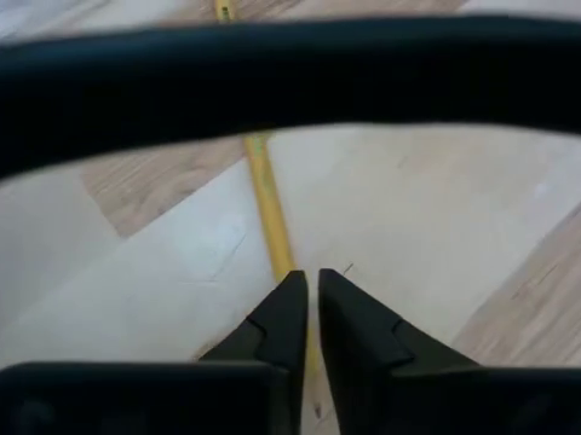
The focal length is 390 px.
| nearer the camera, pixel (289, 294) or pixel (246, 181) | pixel (289, 294) |
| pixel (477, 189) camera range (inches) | 5.6 |
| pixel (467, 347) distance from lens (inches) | 4.9 |
